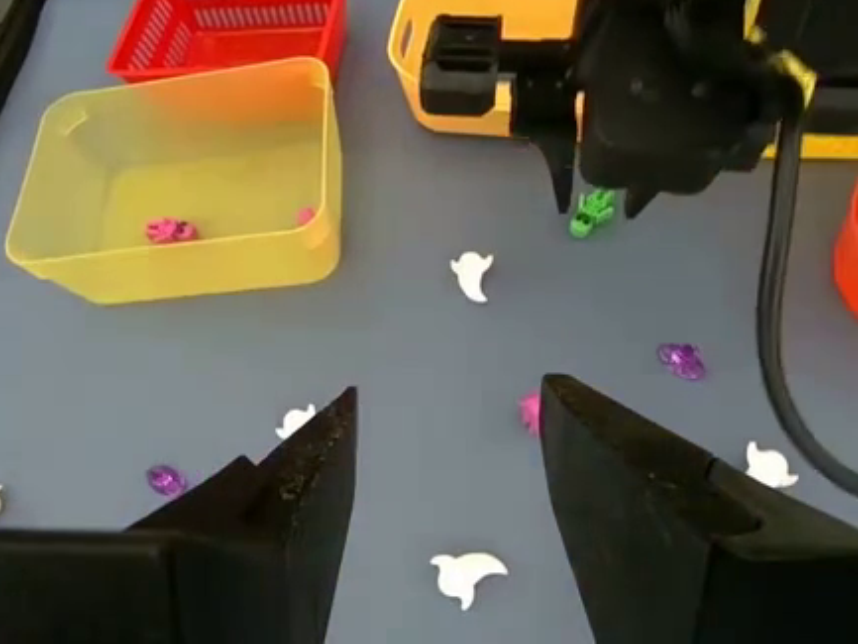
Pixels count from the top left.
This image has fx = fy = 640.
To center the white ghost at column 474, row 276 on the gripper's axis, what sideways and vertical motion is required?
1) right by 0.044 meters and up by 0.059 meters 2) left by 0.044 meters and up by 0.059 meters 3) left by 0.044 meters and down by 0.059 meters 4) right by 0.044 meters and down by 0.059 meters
4
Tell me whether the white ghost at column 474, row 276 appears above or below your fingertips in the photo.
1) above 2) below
1
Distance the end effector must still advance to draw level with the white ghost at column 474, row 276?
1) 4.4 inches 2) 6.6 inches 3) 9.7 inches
3
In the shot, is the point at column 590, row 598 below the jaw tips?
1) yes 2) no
1
